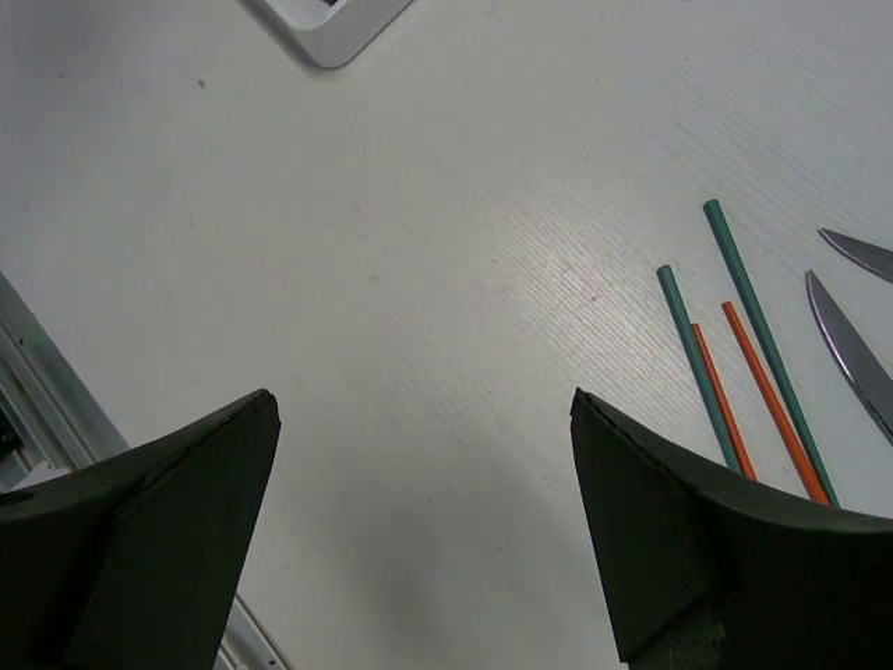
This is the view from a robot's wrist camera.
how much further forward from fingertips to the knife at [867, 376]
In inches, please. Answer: 3.7 inches.
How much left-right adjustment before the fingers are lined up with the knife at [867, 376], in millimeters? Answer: Right 238 millimeters.
